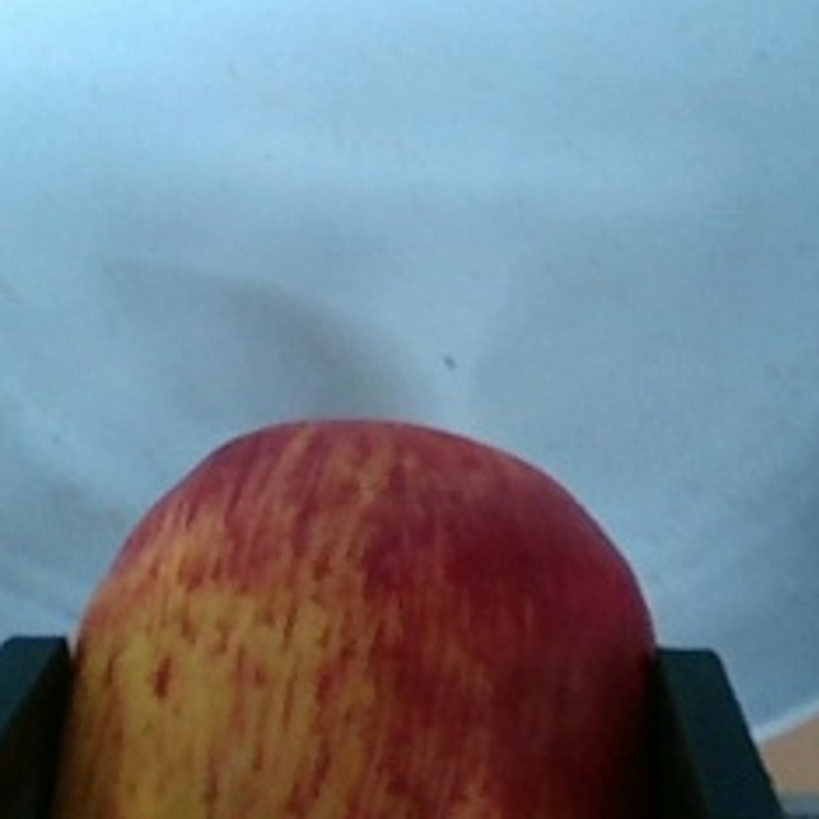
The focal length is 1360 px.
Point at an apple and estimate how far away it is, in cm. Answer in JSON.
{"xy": [365, 628], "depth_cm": 13.0}
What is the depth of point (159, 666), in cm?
13.3
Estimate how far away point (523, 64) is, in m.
0.173
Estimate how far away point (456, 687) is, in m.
0.128
